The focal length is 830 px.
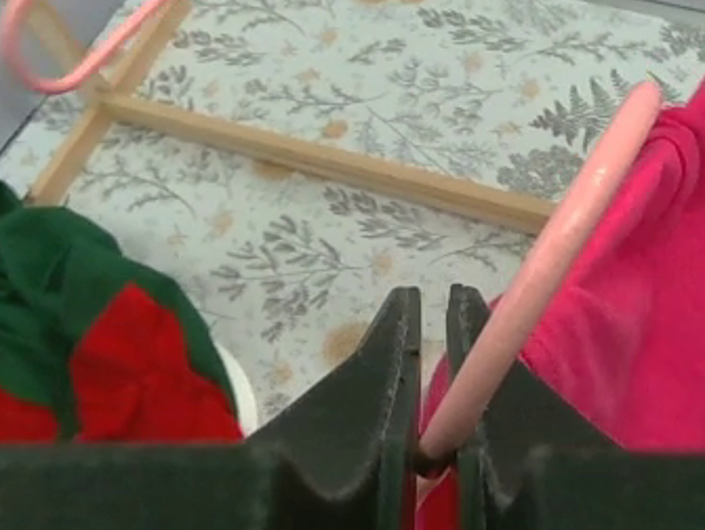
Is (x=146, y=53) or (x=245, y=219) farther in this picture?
(x=146, y=53)

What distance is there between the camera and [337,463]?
0.245 feet

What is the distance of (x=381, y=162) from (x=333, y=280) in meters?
0.098

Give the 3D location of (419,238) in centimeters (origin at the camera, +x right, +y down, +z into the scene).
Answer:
(5.2, -2.0, 63.0)

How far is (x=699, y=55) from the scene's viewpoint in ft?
2.136

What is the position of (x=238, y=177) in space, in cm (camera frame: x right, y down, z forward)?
(-9.3, -7.3, 69.5)

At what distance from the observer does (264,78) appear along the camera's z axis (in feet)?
2.432

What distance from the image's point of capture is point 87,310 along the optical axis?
1.736 ft

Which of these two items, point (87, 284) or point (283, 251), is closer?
point (87, 284)

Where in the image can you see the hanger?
[550,255]

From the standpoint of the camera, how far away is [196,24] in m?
0.791

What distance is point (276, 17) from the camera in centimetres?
77.4

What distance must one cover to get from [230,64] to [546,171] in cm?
31.1

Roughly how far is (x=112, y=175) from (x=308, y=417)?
2.208 ft

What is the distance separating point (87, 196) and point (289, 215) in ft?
0.597

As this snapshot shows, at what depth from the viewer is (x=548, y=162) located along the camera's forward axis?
63.6 centimetres

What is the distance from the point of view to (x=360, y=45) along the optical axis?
0.734 meters
